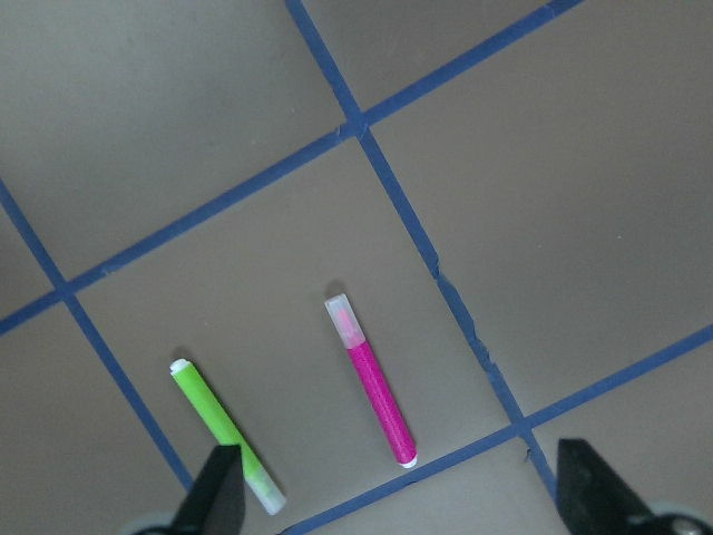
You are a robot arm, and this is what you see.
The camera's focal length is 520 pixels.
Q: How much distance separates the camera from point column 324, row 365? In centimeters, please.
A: Roughly 36.8cm from the viewpoint.
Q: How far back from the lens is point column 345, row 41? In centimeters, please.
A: Looks like 33.0cm.
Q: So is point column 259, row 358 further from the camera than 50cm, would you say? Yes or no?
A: no
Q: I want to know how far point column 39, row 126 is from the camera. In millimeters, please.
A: About 350mm from the camera.
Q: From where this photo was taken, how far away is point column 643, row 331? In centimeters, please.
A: 35.0cm.
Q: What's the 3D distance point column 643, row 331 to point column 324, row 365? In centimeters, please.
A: My estimate is 21.9cm.
